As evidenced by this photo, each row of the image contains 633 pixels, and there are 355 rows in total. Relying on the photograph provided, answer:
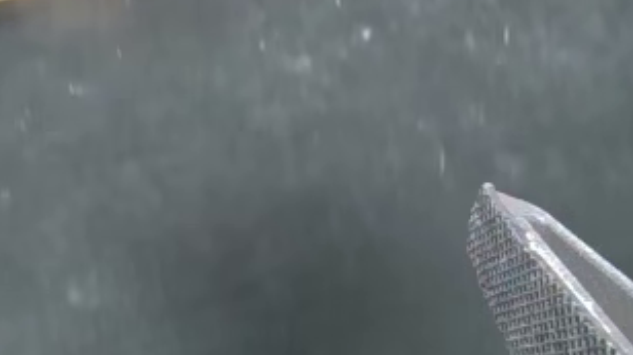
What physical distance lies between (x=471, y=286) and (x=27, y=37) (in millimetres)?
346

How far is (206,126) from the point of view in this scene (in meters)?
0.449

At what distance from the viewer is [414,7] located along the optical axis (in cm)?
53.4

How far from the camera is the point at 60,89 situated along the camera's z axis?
444 mm

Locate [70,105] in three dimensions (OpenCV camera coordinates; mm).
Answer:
(-167, -51, 439)

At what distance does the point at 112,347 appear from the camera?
35.9cm

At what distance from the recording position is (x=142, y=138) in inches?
17.12

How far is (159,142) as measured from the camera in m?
0.435

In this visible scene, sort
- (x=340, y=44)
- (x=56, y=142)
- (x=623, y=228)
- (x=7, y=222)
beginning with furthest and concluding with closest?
1. (x=340, y=44)
2. (x=623, y=228)
3. (x=56, y=142)
4. (x=7, y=222)

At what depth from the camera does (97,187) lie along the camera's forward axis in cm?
41.0

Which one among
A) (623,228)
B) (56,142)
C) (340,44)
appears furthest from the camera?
(340,44)

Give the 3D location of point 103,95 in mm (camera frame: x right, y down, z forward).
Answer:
(-146, -58, 447)

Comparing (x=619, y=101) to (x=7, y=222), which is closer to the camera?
(x=7, y=222)

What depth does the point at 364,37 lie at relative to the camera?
0.511m

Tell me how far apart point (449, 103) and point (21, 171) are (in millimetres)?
294

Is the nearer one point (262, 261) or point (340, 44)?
point (262, 261)

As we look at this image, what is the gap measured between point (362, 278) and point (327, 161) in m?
0.084

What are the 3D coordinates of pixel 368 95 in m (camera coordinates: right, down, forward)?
(0.033, -0.056, 0.485)

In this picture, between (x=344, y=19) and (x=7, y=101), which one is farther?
(x=344, y=19)

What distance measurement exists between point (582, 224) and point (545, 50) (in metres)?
0.141

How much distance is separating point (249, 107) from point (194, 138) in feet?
0.151

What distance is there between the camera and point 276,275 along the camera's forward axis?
1.318ft

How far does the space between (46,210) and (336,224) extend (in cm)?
18.2
